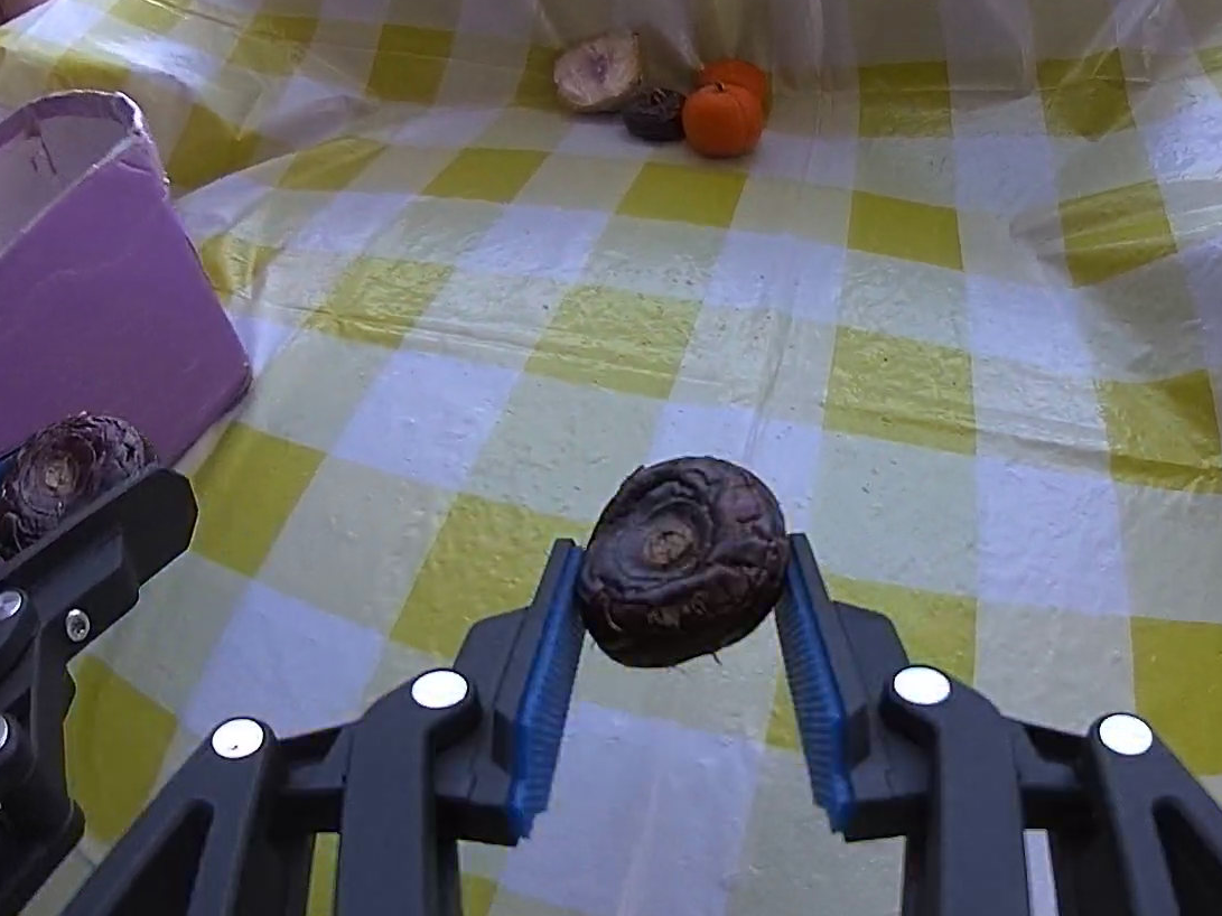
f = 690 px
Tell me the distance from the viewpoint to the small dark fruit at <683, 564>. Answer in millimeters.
107 mm.
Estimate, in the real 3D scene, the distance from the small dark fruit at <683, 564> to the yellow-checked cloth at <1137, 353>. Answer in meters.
0.257 m.
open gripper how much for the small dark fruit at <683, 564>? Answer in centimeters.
3.5 cm.
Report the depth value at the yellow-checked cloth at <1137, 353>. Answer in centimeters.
26.0 cm.
